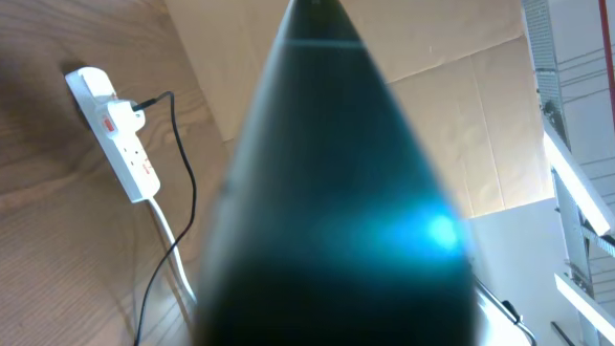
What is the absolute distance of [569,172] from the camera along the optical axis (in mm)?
2670

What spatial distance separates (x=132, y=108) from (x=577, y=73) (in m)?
3.234

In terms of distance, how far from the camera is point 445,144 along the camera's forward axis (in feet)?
2.790

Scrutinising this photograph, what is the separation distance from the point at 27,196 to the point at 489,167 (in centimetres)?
90.4

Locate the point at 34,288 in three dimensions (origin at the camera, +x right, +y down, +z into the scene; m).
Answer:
(-0.281, 0.119, 0.342)

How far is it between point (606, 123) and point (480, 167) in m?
2.703

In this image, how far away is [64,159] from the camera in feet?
1.388

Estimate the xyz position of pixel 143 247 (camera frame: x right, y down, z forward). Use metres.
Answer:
(-0.250, 0.114, 0.511)

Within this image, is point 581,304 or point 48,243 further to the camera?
point 581,304

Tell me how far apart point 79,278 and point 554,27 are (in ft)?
10.715

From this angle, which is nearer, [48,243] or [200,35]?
[48,243]

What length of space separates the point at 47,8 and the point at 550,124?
11.356ft

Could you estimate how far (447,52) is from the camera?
78.7 cm

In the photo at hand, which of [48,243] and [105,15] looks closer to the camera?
[48,243]

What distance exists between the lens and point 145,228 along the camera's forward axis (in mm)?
529

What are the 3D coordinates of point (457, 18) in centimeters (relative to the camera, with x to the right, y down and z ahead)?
(33.4, -34.5, 76.2)

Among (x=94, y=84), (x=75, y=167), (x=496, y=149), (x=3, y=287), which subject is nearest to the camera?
(x=3, y=287)

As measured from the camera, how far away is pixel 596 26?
8.226 ft

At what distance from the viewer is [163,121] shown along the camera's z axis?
2.217 ft

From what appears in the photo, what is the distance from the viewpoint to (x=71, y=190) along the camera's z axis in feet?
1.378

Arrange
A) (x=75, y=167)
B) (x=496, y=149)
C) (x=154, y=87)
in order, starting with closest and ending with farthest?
(x=75, y=167), (x=154, y=87), (x=496, y=149)

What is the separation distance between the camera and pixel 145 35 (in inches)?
27.53

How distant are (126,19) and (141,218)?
398mm
